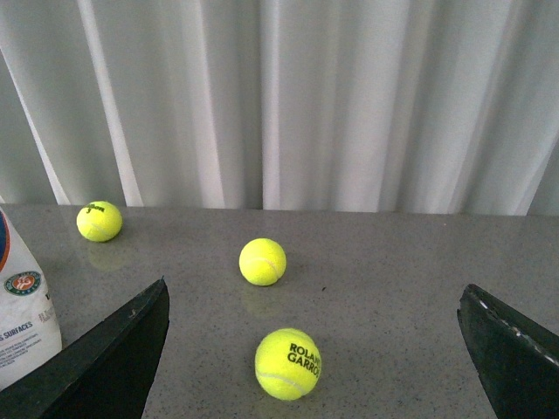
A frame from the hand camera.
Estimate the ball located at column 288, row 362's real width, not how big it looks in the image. Around 6.6 cm across.
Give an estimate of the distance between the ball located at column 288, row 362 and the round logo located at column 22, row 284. It comes to 26.2 cm.
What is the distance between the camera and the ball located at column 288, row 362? Around 33.1 cm.
